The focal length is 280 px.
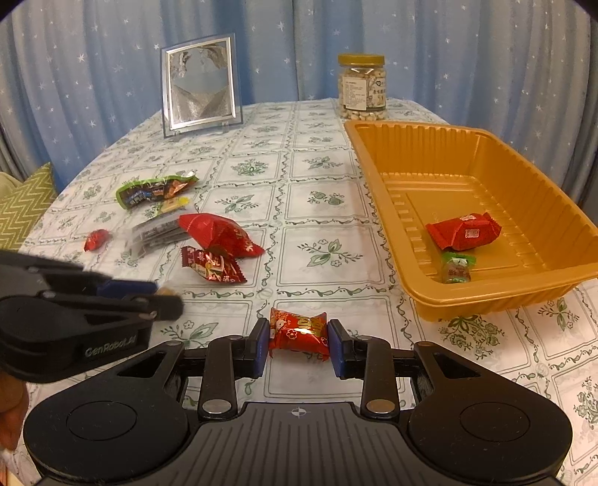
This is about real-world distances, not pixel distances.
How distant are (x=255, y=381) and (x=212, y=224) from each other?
119 millimetres

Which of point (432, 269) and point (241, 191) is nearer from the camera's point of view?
point (432, 269)

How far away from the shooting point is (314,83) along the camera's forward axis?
682mm

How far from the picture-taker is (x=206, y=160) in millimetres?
400

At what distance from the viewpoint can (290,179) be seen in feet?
1.112

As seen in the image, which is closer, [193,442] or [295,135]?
[193,442]

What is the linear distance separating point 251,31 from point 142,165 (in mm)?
477

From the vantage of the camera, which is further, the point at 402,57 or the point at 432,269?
the point at 402,57

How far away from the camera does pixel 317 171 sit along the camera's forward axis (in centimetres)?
34.6

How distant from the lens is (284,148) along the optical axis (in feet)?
1.326

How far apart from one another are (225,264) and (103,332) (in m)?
0.129

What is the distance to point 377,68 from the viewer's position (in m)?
0.435

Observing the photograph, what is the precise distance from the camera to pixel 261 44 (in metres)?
0.580

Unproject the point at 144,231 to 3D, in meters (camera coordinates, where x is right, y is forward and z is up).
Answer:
(-0.153, 0.249, 0.028)

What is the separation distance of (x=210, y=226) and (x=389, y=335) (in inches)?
5.96

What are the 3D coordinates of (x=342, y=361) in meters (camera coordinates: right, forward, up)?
(0.016, 0.095, -0.037)

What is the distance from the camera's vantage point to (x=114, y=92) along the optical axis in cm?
66.7

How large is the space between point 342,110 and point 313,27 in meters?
0.326

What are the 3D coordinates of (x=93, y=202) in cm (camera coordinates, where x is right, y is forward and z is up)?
(-33.4, 36.3, 9.2)

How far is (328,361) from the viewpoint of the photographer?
0.545ft

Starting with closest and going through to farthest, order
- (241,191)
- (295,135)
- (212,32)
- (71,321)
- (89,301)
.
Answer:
(71,321) → (89,301) → (241,191) → (295,135) → (212,32)

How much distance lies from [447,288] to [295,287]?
4.66 inches

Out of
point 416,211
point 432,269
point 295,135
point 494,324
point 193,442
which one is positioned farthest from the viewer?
point 295,135
